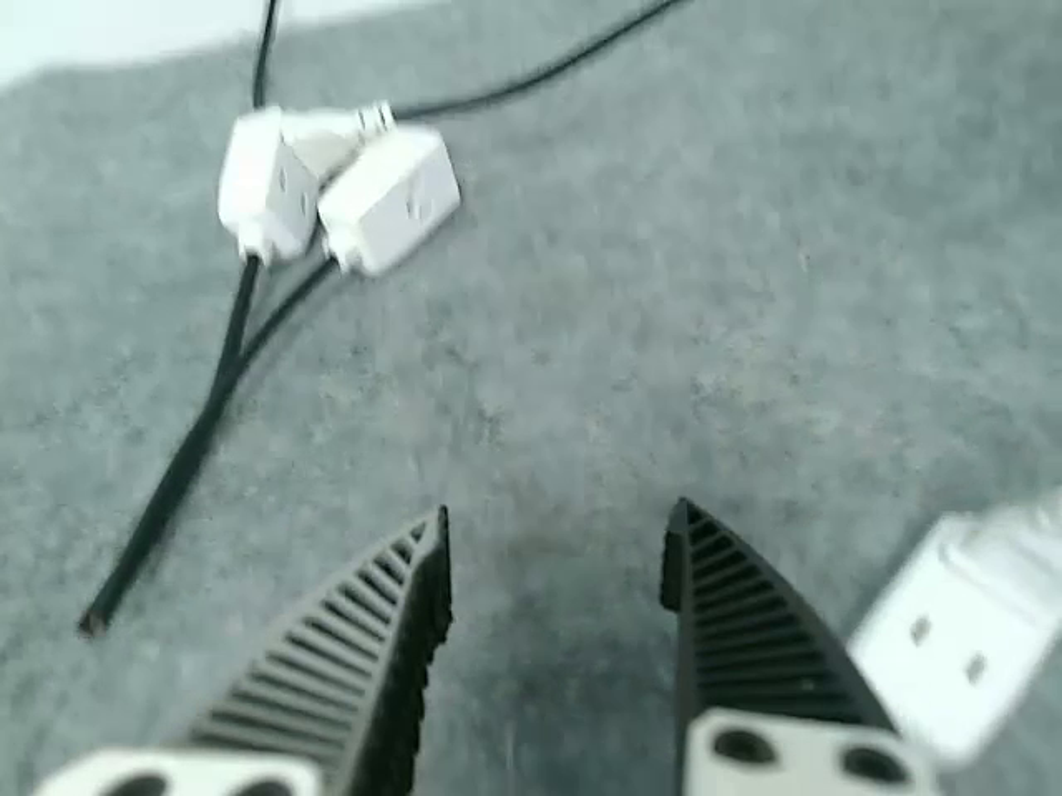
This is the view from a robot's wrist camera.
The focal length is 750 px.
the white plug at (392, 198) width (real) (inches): 1.4
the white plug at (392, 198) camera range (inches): 9.8
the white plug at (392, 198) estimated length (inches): 2.2
